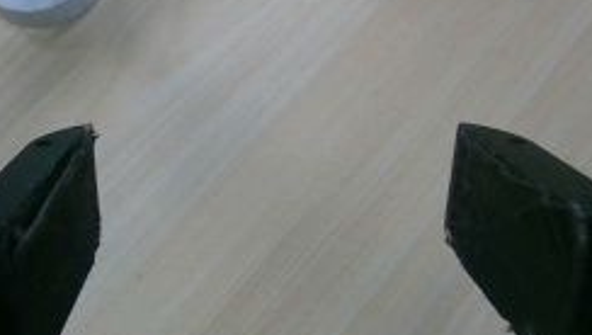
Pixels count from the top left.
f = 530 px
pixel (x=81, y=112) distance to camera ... 22.8 centimeters
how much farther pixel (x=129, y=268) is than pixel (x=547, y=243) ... 13.8 centimeters
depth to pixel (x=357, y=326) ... 22.2 centimeters
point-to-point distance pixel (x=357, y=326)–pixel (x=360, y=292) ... 1.3 centimeters
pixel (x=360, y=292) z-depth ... 22.5 centimeters
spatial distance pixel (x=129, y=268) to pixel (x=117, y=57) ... 9.6 centimeters
